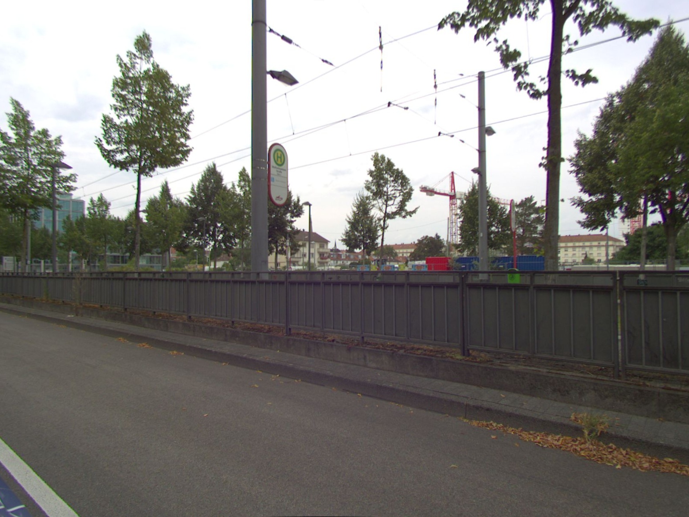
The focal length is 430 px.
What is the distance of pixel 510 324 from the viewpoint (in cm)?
455

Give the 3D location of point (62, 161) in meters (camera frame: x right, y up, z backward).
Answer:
(-11.64, 3.87, -17.09)

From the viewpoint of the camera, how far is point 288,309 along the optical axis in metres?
6.55

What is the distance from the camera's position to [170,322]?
8467mm

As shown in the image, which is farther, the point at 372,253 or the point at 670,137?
the point at 372,253

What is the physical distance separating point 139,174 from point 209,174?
125ft

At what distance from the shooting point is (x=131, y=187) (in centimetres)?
1085

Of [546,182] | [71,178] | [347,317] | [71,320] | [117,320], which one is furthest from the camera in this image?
[71,178]

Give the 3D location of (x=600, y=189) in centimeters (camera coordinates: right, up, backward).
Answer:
(1312, 346, -2281)

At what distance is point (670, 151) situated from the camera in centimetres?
1370

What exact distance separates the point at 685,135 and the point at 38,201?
74.1 feet

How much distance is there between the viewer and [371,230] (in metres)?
34.1

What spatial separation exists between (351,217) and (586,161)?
17.5 m

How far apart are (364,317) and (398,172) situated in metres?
14.8

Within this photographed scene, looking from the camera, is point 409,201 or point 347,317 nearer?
point 347,317

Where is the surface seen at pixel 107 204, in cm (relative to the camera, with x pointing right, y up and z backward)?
(-2188, 484, -3850)

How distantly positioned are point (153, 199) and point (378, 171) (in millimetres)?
42795

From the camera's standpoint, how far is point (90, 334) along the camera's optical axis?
9.56 metres

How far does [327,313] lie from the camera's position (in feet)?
20.1

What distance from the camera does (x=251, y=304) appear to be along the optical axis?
7.16m

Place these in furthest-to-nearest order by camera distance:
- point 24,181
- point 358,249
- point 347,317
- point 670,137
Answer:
point 358,249 > point 24,181 > point 670,137 > point 347,317

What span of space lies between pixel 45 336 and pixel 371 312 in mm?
8091

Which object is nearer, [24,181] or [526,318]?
[526,318]
